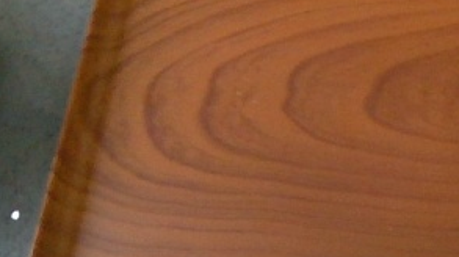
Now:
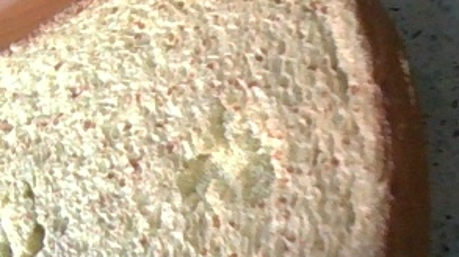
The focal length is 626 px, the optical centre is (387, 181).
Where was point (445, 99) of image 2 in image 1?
out of view
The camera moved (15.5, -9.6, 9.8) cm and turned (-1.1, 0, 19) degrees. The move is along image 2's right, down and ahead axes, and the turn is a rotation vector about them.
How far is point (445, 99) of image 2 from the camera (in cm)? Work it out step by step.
In image 1: out of view, so can't triangulate
Estimated depth: about 15.2 cm
